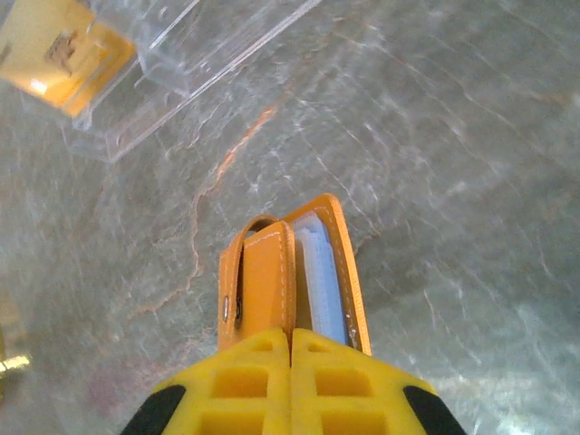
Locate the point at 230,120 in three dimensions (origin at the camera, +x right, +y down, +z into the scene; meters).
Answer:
(-0.035, -0.052, 0.197)

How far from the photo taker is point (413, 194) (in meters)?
0.141

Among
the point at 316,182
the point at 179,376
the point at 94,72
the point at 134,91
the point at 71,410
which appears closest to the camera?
the point at 179,376

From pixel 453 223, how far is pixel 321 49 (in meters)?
0.098

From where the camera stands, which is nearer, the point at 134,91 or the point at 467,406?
the point at 467,406

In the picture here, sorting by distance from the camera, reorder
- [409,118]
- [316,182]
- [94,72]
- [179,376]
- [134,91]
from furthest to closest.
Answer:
[134,91]
[94,72]
[316,182]
[409,118]
[179,376]

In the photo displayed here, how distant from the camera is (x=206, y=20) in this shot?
0.207 metres

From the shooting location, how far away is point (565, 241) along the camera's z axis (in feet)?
0.371

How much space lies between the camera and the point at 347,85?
156mm

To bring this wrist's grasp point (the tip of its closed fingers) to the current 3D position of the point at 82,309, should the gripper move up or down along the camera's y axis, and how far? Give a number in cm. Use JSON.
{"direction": "down", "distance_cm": 4.6}

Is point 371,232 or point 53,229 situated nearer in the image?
point 371,232

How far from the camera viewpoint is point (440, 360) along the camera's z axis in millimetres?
135

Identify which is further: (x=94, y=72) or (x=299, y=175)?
(x=94, y=72)

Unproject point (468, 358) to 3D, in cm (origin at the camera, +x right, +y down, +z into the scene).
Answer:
(6.5, 5.3, 13.0)

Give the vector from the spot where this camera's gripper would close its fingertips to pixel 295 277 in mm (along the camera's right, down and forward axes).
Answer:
(0, -16, 12)

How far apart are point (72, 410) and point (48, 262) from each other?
0.449 ft

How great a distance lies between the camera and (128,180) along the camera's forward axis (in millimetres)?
257

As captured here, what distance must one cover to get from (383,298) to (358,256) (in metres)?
0.021

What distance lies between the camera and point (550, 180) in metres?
0.115

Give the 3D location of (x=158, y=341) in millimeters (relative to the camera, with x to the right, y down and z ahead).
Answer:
(-92, 86, 239)

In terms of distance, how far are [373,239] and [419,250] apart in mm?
19

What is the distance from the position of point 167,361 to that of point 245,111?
0.169 meters

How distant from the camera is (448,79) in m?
0.132

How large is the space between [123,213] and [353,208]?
7.27 inches

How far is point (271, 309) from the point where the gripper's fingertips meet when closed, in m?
0.013

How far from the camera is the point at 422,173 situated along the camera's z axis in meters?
0.138

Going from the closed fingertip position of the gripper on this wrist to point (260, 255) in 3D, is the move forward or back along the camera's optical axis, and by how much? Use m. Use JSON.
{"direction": "forward", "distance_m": 0.019}
